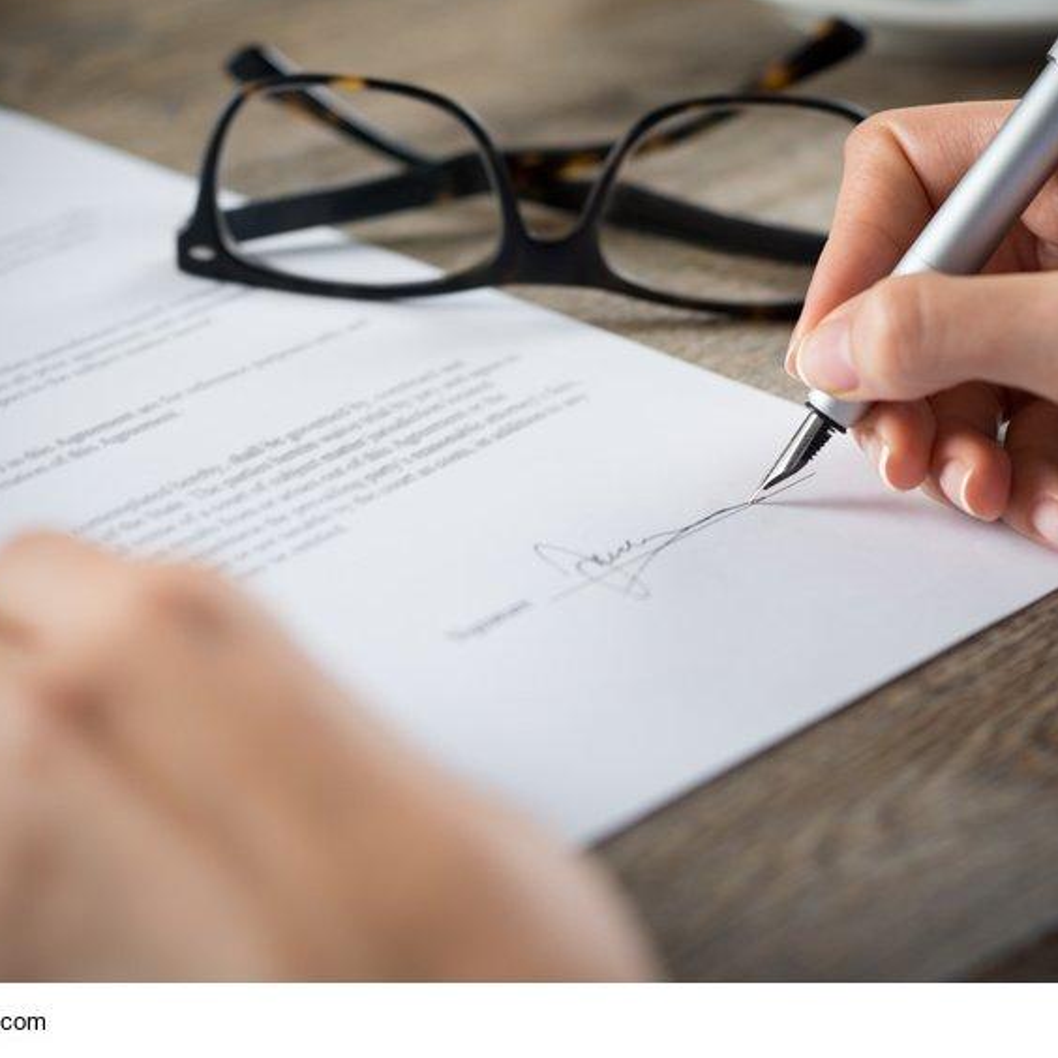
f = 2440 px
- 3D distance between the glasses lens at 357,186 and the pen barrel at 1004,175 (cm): 16.1
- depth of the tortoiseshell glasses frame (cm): 47.8
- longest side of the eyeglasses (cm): 13.2
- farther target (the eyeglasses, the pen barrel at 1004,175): eyeglasses
